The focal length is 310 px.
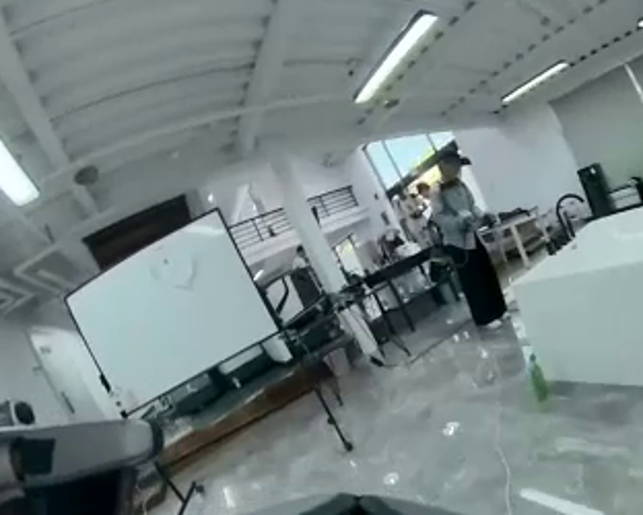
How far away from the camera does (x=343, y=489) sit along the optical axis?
1217 mm

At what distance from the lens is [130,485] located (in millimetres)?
137

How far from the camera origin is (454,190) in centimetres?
246.0

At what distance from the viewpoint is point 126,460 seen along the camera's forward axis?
0.129 metres

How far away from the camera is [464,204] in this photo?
2.422 m
